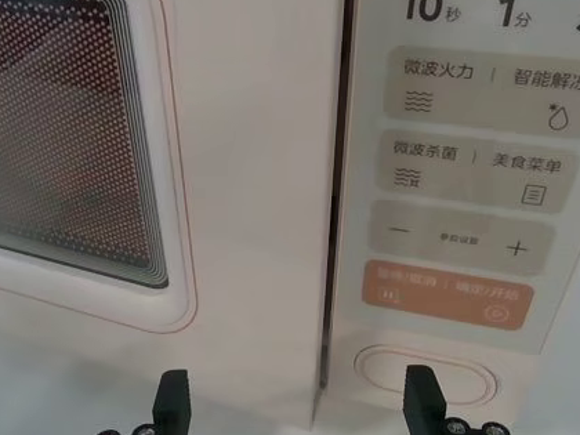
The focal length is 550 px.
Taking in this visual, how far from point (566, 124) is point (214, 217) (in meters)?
0.11

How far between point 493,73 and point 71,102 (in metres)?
0.12

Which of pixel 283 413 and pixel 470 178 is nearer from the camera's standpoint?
pixel 470 178

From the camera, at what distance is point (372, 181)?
7.05 inches

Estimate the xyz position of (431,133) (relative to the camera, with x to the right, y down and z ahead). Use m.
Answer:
(0.042, -0.025, 0.164)

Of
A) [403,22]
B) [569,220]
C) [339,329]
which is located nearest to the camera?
[403,22]

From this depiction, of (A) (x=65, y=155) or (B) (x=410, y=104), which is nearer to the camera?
(B) (x=410, y=104)

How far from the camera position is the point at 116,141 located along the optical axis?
17.0 cm

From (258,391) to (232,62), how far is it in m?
0.14

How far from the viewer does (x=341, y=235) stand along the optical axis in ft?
0.64

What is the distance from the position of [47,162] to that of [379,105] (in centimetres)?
11.5

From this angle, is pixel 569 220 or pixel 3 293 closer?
pixel 569 220

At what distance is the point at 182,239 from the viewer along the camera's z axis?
18.2cm

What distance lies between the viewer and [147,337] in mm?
223

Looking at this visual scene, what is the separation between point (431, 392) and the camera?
16.3cm

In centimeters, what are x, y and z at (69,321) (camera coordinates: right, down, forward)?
(-9.5, 4.5, 23.3)

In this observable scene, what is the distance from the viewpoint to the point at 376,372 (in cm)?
23.1

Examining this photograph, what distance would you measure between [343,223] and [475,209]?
0.04 m

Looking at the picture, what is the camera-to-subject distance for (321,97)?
138 millimetres

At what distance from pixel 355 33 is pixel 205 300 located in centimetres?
10.6

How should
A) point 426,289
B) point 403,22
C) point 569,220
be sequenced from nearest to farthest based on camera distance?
point 403,22, point 569,220, point 426,289

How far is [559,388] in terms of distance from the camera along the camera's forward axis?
0.27 meters

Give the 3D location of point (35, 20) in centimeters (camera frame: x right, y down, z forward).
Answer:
(-7.3, -5.7, 15.1)
